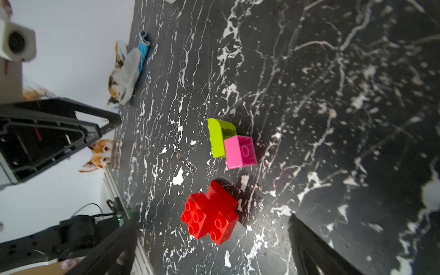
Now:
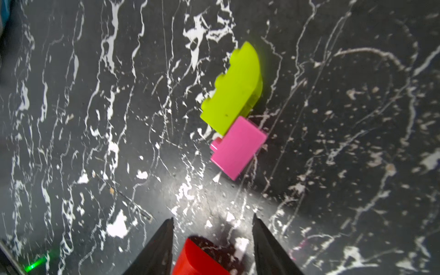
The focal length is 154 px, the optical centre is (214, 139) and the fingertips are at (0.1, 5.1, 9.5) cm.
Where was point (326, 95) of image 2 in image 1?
[291, 74]
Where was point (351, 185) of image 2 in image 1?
[309, 128]
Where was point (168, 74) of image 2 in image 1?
[209, 81]
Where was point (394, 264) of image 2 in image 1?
[342, 182]
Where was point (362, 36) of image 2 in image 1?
[308, 36]
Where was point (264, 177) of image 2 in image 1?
[257, 132]
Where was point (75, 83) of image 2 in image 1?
[166, 96]
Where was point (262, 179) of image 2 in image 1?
[256, 133]
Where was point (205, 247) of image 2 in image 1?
[224, 185]
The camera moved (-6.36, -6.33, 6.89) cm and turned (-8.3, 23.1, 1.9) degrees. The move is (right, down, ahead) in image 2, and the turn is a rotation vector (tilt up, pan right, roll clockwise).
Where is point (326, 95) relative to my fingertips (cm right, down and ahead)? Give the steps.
Same point in image 1: (291, 74)
Lens distortion: small
Corrected for the turn = (291, 74) rotated by (8.3, -23.1, -1.9) degrees = (224, 53)
Disparity in x = 224 - 326 = -102 px
Pixels from centre = 224 - 214 = 10 px
Depth = (focal length * move right - pixels from centre * move ahead) / disparity = (154 * (-6.36) - 10 * 6.89) / (-102) = (-979.44 - 68.9) / (-102) = -1048.34 / (-102) = 10.3 cm
Right of the camera: about 7.5 cm
Down from the camera: about -2.7 cm
From the fingertips = (right, down, depth) - fingertips = (7.5, -2.7, 10.3) - (0.1, 5.1, 9.5) = (7.4, -7.8, 0.8) cm
Is that point where the fingertips would close? no
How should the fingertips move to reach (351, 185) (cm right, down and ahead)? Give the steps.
Same point in image 1: (309, 128)
Lens distortion: small
Corrected for the turn = (309, 128) rotated by (8.3, -23.1, -1.9) degrees = (237, 106)
Disparity in x = 237 - 351 = -114 px
Pixels from centre = 237 - 214 = 23 px
Depth = (focal length * move right - pixels from centre * move ahead) / disparity = (154 * (-6.36) - 23 * 6.89) / (-114) = (-979.44 - 158.47) / (-114) = -1137.91 / (-114) = 10.0 cm
Right of the camera: about 8.9 cm
Down from the camera: about 2.8 cm
From the fingertips = (right, down, depth) - fingertips = (8.9, 2.8, 10.0) - (0.1, 5.1, 9.5) = (8.8, -2.3, 0.5) cm
Is that point where the fingertips would close? no
